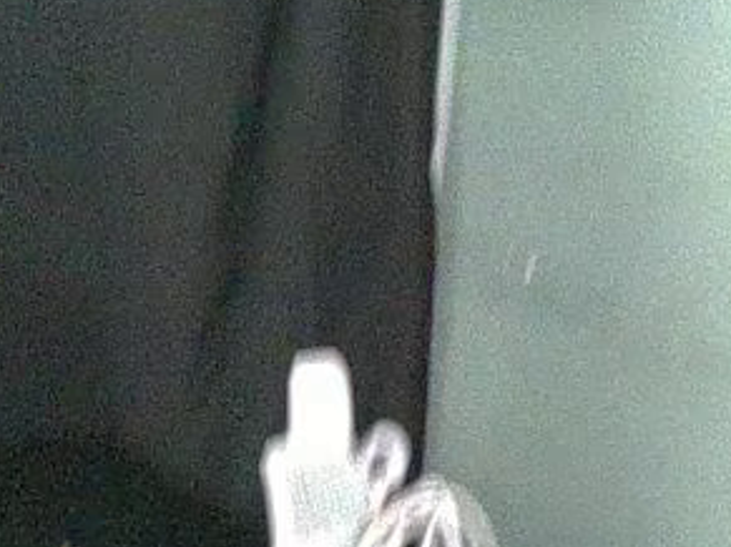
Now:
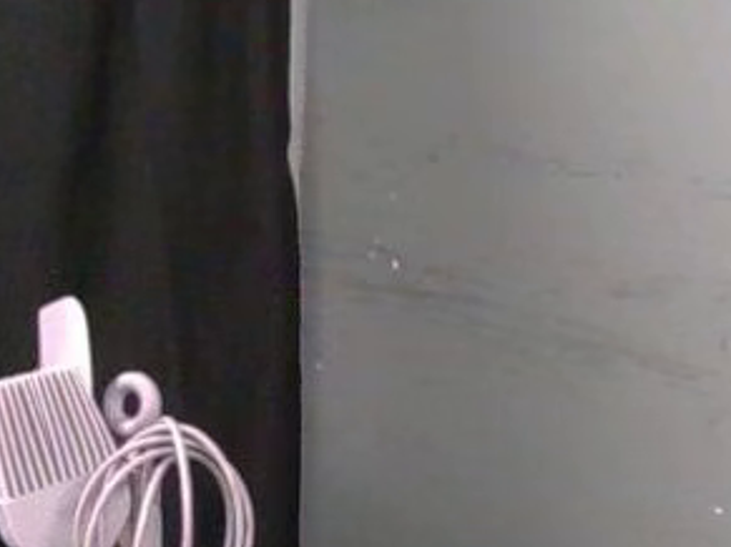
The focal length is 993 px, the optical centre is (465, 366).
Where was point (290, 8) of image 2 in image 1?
[442, 17]
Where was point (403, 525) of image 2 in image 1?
[519, 516]
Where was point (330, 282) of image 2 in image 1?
[463, 280]
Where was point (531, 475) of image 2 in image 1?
[650, 480]
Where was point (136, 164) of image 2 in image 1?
[291, 162]
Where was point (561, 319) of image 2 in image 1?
[691, 335]
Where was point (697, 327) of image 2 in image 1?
out of view
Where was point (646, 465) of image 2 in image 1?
out of view
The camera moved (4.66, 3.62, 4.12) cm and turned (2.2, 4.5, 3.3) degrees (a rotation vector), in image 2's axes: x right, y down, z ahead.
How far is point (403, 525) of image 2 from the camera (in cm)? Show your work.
Same point in image 1: (519, 516)
Lens distortion: small
With the camera's turn undone = (519, 516) rotated by (-2.2, -4.5, -3.3) degrees = (451, 554)
Shift in x = 451 - 403 = 48 px
Pixels from centre = 451 - 465 = -14 px
Depth = (focal length * move right - pixels from centre * move ahead) / shift = (993 * 4.66 - (-14) * 4.12) / 48 = (4627.38 - (-57.68)) / 48 = 4685.06 / 48 = 97.6 cm
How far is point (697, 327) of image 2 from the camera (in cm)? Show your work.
Same point in image 1: out of view, so can't triangulate
Depth: about 75.3 cm
